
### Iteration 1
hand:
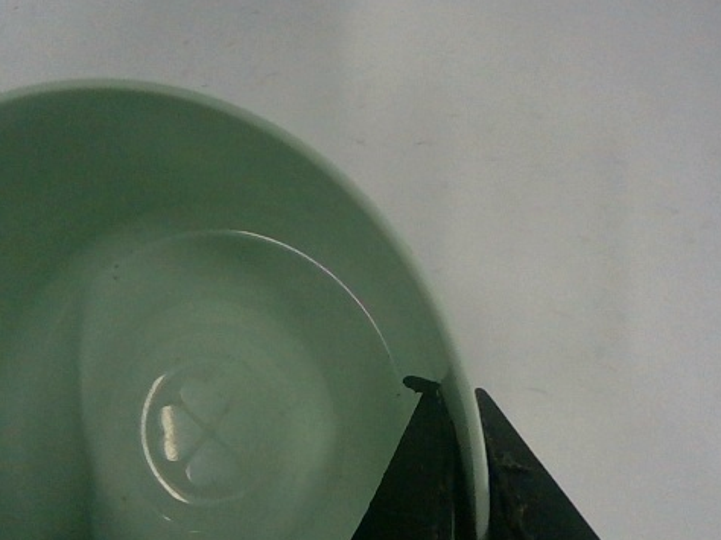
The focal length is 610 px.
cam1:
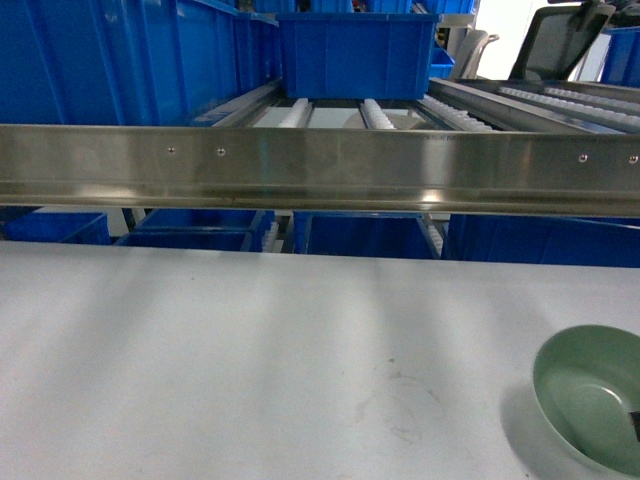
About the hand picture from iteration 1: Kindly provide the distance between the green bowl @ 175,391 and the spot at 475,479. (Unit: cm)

7


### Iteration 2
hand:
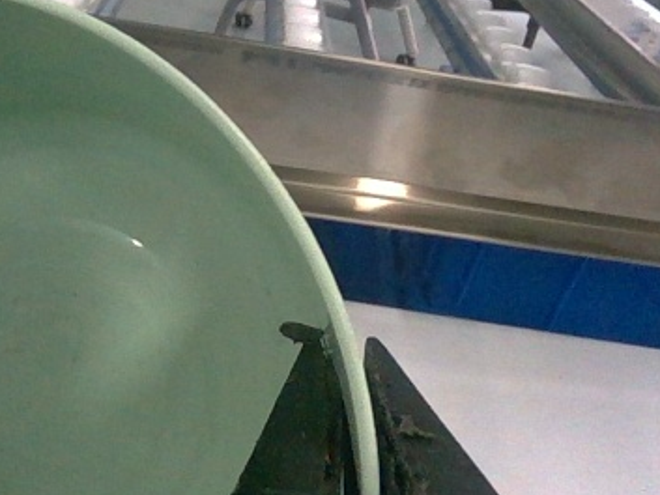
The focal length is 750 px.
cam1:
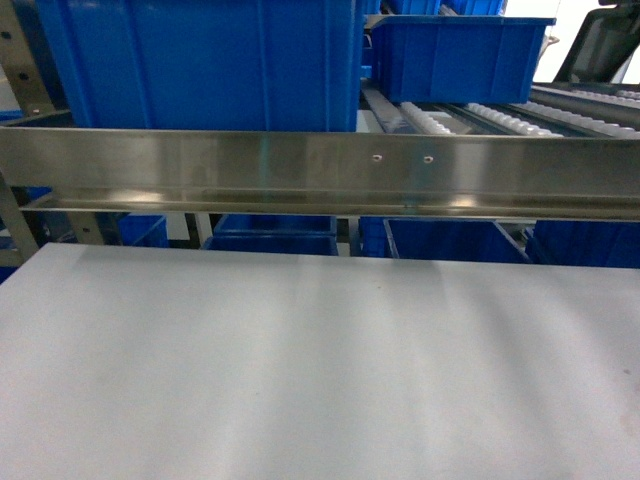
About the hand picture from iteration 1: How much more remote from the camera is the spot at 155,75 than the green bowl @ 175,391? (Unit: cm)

5


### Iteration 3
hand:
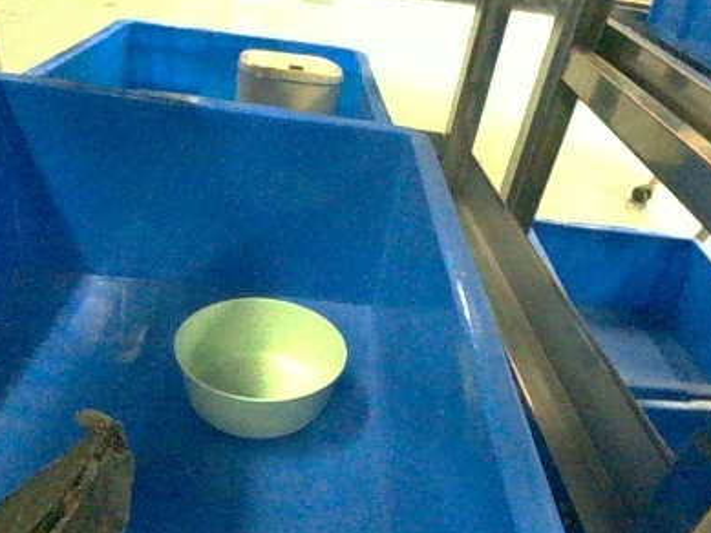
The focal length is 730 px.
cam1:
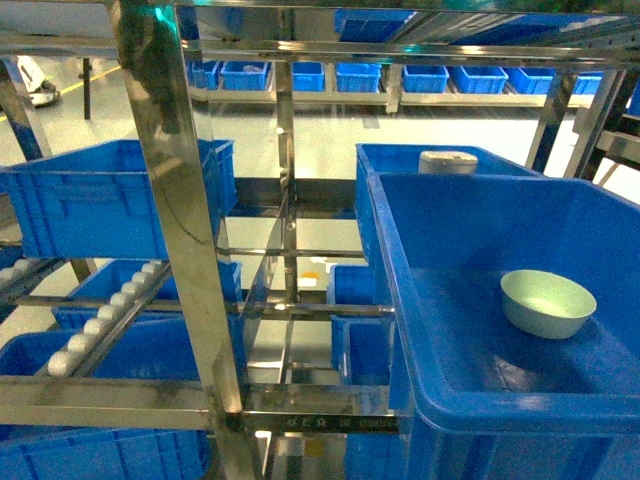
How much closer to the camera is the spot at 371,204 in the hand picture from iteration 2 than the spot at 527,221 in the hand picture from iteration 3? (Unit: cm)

64

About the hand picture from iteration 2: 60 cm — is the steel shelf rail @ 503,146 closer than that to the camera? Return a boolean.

true

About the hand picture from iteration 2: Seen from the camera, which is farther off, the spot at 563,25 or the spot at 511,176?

spot at 563,25

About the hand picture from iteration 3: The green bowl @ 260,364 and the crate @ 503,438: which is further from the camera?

green bowl

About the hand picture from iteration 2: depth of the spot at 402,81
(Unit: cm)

38

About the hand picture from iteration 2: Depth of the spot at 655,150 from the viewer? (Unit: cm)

42

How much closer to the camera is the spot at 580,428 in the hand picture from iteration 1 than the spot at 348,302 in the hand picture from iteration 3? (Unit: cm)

52

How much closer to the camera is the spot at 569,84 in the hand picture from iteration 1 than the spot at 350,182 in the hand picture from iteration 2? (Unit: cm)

24

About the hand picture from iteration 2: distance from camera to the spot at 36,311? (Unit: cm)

13

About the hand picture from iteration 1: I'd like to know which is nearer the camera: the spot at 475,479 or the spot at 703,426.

spot at 475,479

